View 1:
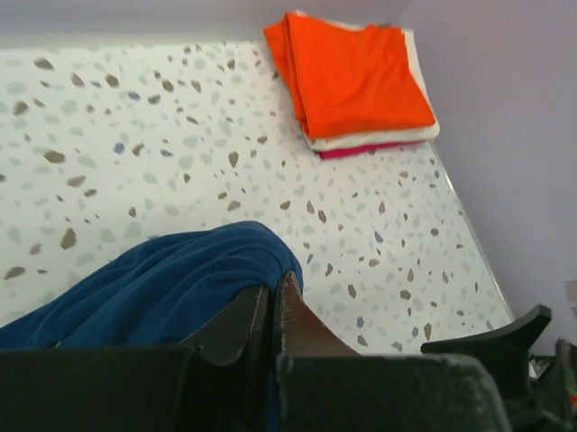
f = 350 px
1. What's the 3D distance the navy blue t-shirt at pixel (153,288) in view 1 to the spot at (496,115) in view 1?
65.0 cm
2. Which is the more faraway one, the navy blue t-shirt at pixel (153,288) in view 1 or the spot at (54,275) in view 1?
the spot at (54,275) in view 1
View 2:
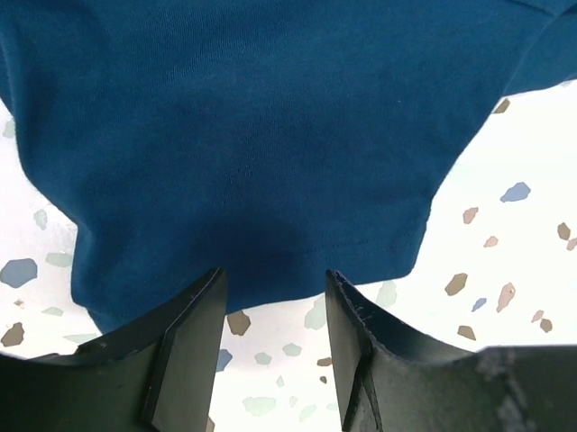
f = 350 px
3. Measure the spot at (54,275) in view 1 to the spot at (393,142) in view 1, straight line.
53.5 cm
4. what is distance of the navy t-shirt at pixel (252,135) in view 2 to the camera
14.5 cm
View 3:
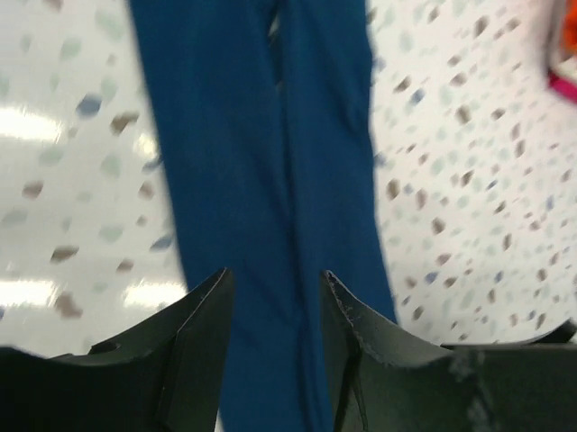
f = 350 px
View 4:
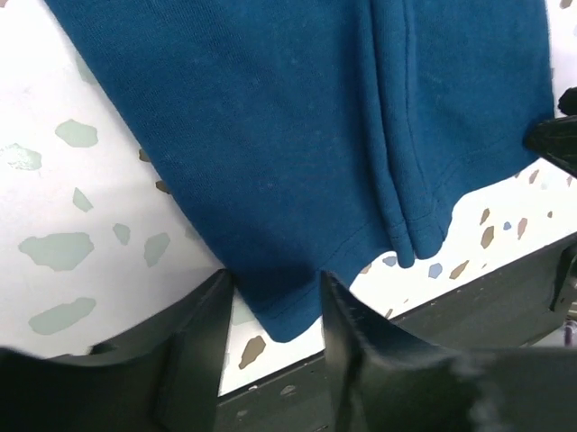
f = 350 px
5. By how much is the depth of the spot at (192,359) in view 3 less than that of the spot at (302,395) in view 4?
12.2 cm
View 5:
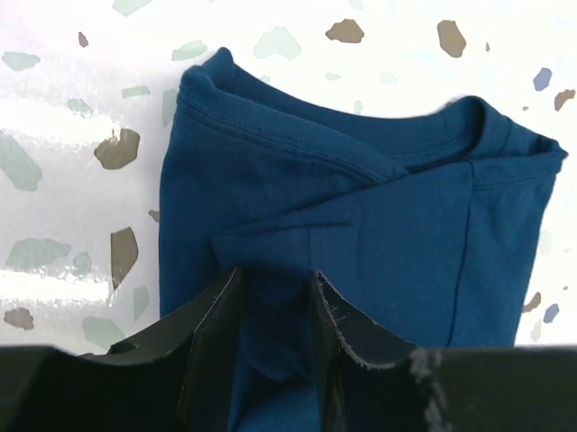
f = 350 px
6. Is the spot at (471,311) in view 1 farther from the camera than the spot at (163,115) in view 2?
yes
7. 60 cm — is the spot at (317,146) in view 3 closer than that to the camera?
yes
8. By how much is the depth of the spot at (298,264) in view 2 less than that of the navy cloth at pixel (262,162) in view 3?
10.2 cm
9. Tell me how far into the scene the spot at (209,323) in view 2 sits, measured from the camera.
11.6 cm
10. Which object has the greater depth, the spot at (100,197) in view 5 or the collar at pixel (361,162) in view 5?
the collar at pixel (361,162) in view 5
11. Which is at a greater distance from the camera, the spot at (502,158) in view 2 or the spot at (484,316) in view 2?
the spot at (484,316) in view 2
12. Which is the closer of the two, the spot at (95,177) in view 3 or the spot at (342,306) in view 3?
the spot at (342,306) in view 3
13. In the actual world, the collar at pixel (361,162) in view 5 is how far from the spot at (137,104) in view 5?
10.0 cm
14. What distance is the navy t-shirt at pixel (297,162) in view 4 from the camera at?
14.1 cm
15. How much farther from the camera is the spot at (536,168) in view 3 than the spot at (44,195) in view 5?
32.2 cm
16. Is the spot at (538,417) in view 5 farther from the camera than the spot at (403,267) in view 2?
no
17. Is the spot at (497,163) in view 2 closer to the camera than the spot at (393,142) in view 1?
yes
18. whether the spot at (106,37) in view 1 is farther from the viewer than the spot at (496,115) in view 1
no
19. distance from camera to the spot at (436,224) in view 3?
38.3 cm
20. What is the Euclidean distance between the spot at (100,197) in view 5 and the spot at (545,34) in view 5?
25.5 cm
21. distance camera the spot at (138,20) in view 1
48.7 cm
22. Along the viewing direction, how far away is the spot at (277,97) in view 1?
56.4 cm
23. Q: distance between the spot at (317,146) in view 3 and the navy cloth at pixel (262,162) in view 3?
5.0 cm
